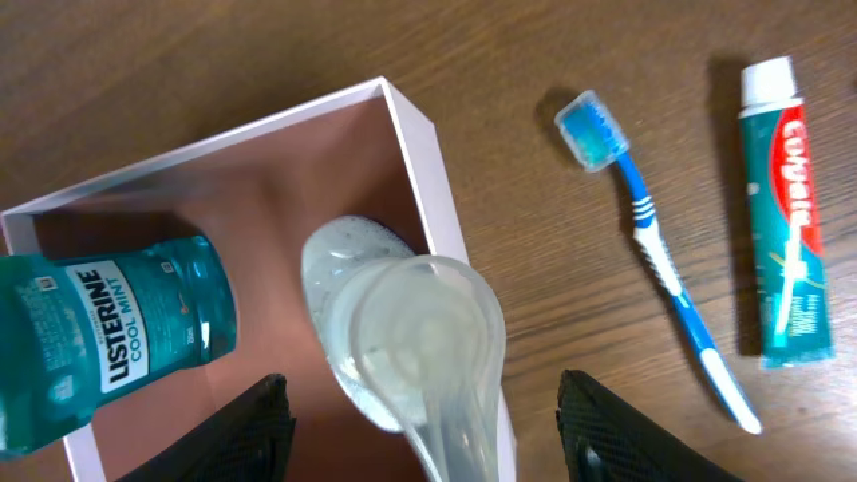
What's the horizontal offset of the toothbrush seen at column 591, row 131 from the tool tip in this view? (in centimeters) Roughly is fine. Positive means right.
+8
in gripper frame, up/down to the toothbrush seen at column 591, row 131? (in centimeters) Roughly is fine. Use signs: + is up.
+3
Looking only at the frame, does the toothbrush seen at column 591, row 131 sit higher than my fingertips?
yes
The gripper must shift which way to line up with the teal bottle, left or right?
left
